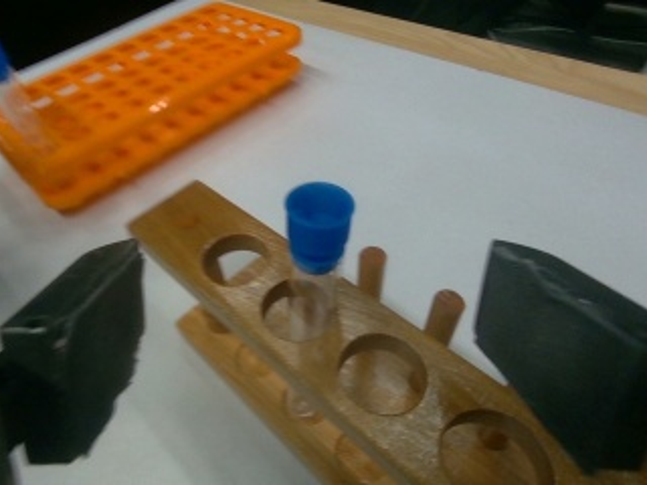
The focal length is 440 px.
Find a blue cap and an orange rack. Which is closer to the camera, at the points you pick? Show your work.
Blue cap: at (318, 203), depth ≈ 10.5 cm
Orange rack: at (128, 104), depth ≈ 31.8 cm
Comparison: 10.5 < 31.8
Answer: blue cap
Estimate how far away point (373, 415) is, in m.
0.107
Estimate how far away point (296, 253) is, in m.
0.108
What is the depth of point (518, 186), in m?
0.272
